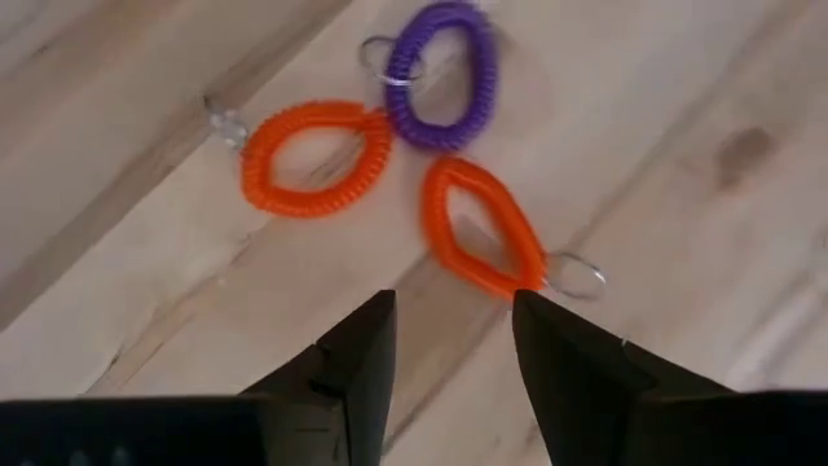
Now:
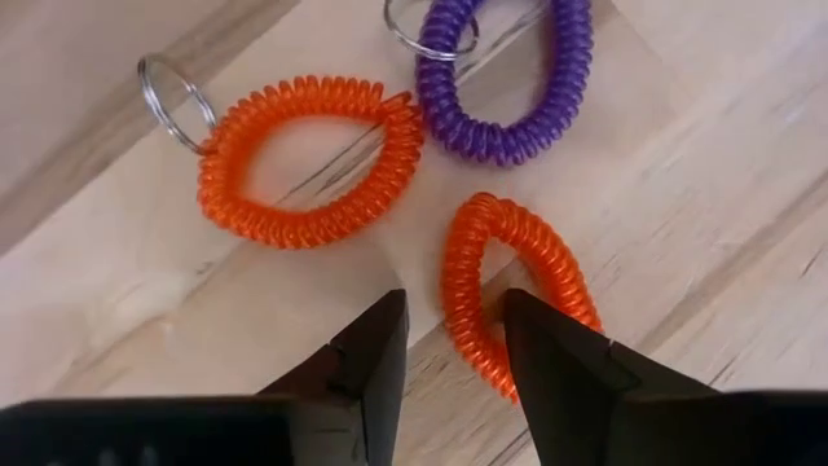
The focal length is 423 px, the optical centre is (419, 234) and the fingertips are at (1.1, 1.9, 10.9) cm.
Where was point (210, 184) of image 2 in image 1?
[249, 178]
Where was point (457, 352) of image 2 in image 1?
[443, 268]
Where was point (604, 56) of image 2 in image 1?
[511, 77]
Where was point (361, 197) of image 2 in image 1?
[354, 179]
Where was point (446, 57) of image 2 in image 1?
[404, 83]
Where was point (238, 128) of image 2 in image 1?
[266, 139]
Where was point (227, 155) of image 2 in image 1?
[259, 158]
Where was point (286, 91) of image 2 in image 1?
[296, 111]
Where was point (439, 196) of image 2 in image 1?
[405, 175]
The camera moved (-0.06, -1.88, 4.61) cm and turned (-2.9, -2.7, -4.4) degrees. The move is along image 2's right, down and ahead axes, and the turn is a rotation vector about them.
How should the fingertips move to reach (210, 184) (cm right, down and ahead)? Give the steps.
Match in image 1: (249, 178)
Lens distortion: small
Corrected for the turn = (249, 178) rotated by (2.9, 2.7, 4.4) degrees = (276, 145)
Parallax in x = 276 − 210 = 66 px
Pixels from centre = 276 − 419 = -143 px
Depth = (focal length × move right − pixels from centre × move ahead) / parallax = (423 × (-0.06) − (-143) × 4.61) / 66 = (-25.38 − (-659.23)) / 66 = 633.85 / 66 = 9.6 cm
Right of the camera = (x − centre x) × depth / focal length = (210 − 419) × 9.6 / 423 = -4.7 cm
Down from the camera = (y − centre y) × depth / focal length = (184 − 234) × 9.6 / 423 = -1.1 cm
From the fingertips = (right, down, depth) − fingertips = (-4.7, -1.1, 9.6) − (1.1, 1.9, 10.9) = (-5.8, -3.0, -1.3) cm
Is that point where the fingertips would close? no
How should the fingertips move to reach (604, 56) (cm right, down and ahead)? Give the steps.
Match in image 1: (511, 77)
Lens distortion: small
Corrected for the turn = (511, 77) rotated by (2.9, 2.7, 4.4) degrees = (547, 59)
Parallax in x = 547 − 604 = -57 px
Pixels from centre = 547 − 419 = 128 px
Depth = (focal length × move right − pixels from centre × move ahead) / parallax = (423 × (-0.06) − 128 × 4.61) / (-57) = (-25.38 − 590.08) / (-57) = -615.46 / (-57) = 10.8 cm
Right of the camera = (x − centre x) × depth / focal length = (604 − 419) × 10.8 / 423 = 4.7 cm
Down from the camera = (y − centre y) × depth / focal length = (56 − 234) × 10.8 / 423 = -4.5 cm
From the fingertips = (right, down, depth) − fingertips = (4.7, -4.5, 10.8) − (1.1, 1.9, 10.9) = (3.6, -6.4, -0.1) cm
Is that point where the fingertips would close? no
